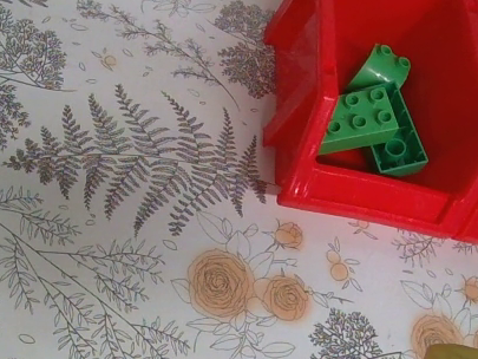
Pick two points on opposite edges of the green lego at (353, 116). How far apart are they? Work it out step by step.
Physical size ≈ 3.5 cm
Edges: (349, 93), (360, 147)
Size in the image = √((360 - 349)² + (147 - 93)²) = 55 px
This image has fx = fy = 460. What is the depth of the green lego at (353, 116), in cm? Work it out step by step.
Depth = focal length · physical size / size in the image = 460 · 3.5 / 55 = 29.3 cm
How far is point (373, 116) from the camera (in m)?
0.29
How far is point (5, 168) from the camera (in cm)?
25.5
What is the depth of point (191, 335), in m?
0.25
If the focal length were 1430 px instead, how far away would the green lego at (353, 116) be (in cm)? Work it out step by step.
Depth = focal length · physical size / size in the image = 1430 · 3.5 / 55 = 91.0 cm
